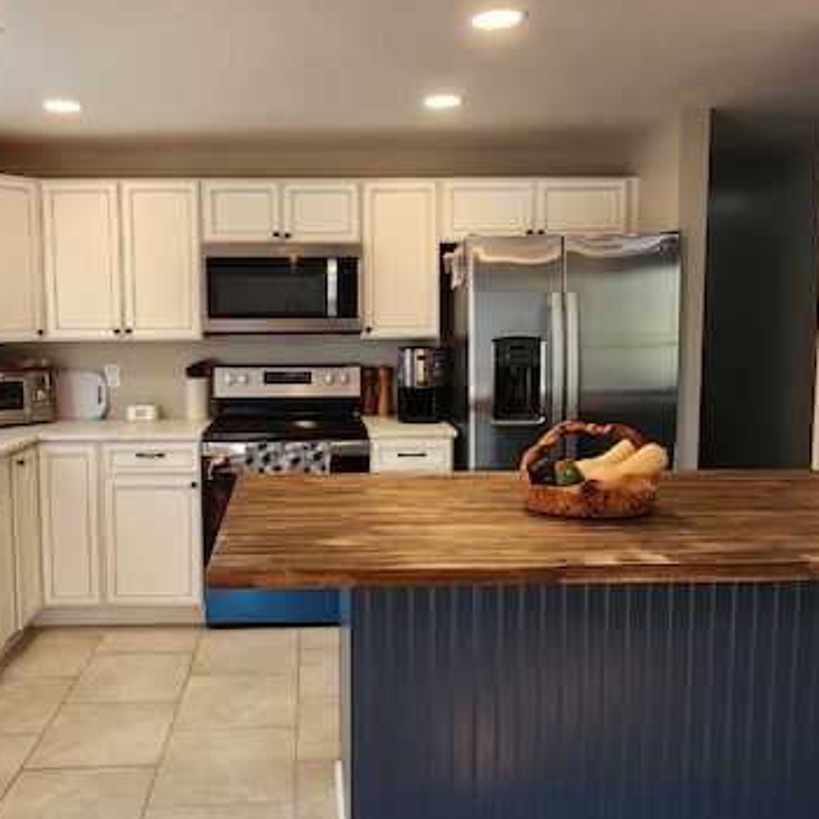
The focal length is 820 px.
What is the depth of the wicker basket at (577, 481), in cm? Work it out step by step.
Opposite edges: (518, 469), (666, 469)
Actual size ≈ 34.2 cm
Size in pixels = 666 - 518 = 148 px
Depth = focal length × actual size / size in pixels = 820 × 34.2 / 148 = 189.5 cm
